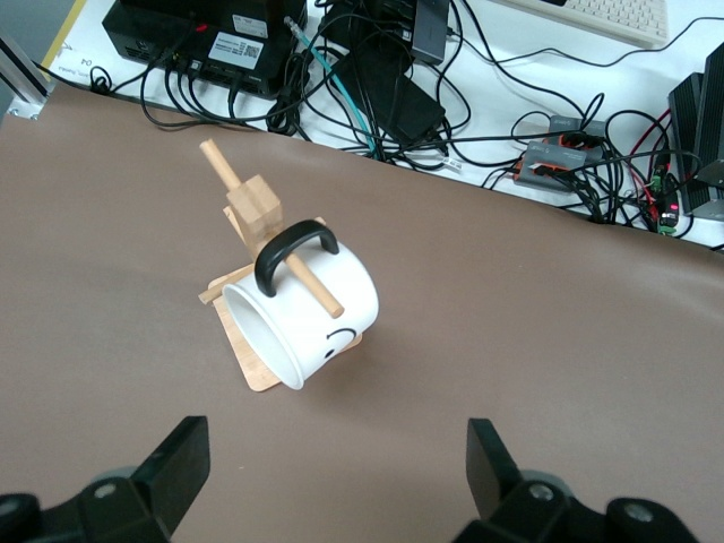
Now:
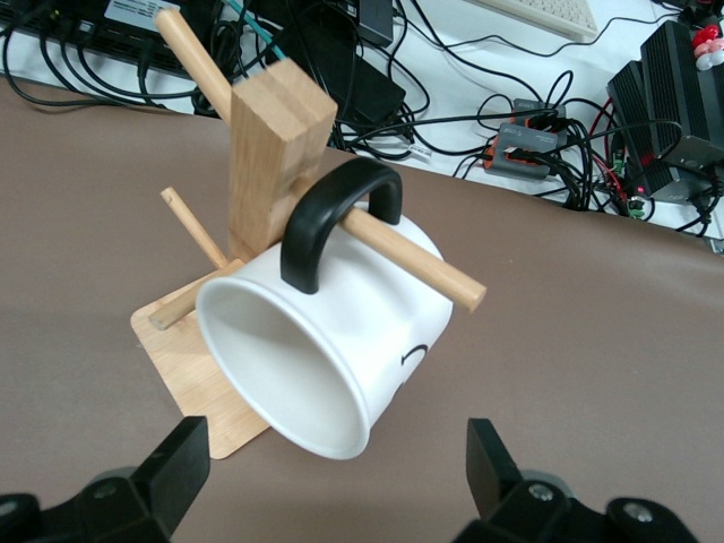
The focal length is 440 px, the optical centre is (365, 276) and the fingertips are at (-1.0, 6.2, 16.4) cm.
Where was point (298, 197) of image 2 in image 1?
[267, 242]
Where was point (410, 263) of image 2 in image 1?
[310, 288]
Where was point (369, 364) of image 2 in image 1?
[300, 339]
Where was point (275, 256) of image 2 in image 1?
[254, 272]
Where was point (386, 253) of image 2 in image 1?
[302, 281]
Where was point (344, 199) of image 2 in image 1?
[287, 247]
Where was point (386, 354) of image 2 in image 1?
[314, 333]
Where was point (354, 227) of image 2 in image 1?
[289, 264]
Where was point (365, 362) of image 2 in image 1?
[298, 337]
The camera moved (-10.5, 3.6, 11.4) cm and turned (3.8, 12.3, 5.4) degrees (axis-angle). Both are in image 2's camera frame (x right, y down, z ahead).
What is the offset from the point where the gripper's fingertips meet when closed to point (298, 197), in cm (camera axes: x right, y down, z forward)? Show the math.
Match in image 1: (267, 242)
Lens distortion: small
With the camera's turn undone = (267, 242) rotated by (-3.8, -12.3, -5.4) degrees = (160, 285)
Parallax in x = 160 − 298 = -138 px
Pixels from centre = 160 − 365 = -205 px
Depth = (focal length × move right − pixels from centre × move ahead) ÷ parallax = (440 × (-10.5) − (-205) × 11.4) ÷ (-138) = (-4620 − (-2337)) ÷ (-138) = -2283 ÷ (-138) = 16.5 cm
Right of the camera = (x − centre x) × depth ÷ focal length = (298 − 365) × 16.5 ÷ 440 = -2.5 cm
Down from the camera = (y − centre y) × depth ÷ focal length = (197 − 276) × 16.5 ÷ 440 = -3.0 cm
From the fingertips = (right, down, depth) − fingertips = (-2.5, -3.0, 16.5) − (-1.0, 6.2, 16.4) = (-1.5, -9.2, 0.1) cm
Between the fingers? no
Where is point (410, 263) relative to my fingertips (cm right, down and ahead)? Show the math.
Match in image 1: (310, 288)
Lens distortion: small
With the camera's turn undone = (310, 288) rotated by (-3.8, -12.3, -5.4) degrees = (212, 329)
Parallax in x = 212 − 410 = -198 px
Pixels from centre = 212 − 365 = -153 px
Depth = (focal length × move right − pixels from centre × move ahead) ÷ parallax = (440 × (-10.5) − (-153) × 11.4) ÷ (-198) = (-4620 − (-1744.2)) ÷ (-198) = -2875.8 ÷ (-198) = 14.5 cm
Right of the camera = (x − centre x) × depth ÷ focal length = (410 − 365) × 14.5 ÷ 440 = 1.5 cm
Down from the camera = (y − centre y) × depth ÷ focal length = (263 − 276) × 14.5 ÷ 440 = -0.4 cm
From the fingertips = (right, down, depth) − fingertips = (1.5, -0.4, 14.5) − (-1.0, 6.2, 16.4) = (2.5, -6.6, -1.9) cm
Between the fingers? no
